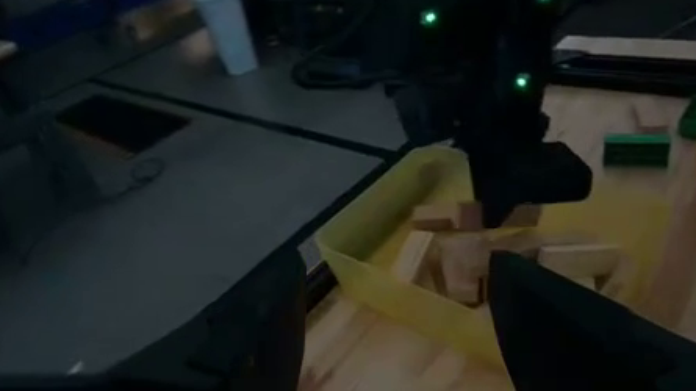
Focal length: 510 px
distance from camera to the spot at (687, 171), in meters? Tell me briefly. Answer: Its depth is about 0.52 m.
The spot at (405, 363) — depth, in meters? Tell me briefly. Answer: Roughly 0.41 m from the viewpoint.
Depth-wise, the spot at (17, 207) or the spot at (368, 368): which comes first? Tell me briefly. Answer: The closer one is the spot at (368, 368).
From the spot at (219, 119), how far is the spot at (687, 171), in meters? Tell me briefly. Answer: Just about 2.93 m.
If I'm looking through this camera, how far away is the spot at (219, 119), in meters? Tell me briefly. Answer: Estimated at 3.18 m.
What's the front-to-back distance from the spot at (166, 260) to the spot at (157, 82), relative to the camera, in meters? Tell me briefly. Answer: 1.98 m farther.
